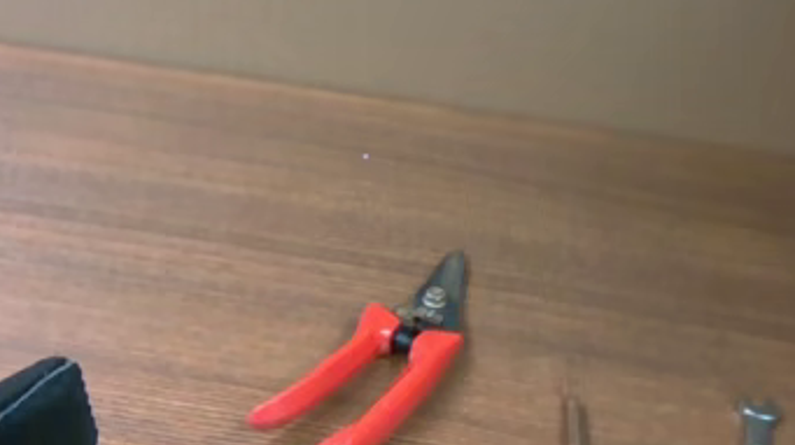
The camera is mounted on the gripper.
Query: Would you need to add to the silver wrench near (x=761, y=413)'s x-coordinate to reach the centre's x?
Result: no
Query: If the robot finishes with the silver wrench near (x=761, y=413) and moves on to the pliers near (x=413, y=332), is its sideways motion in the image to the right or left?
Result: left
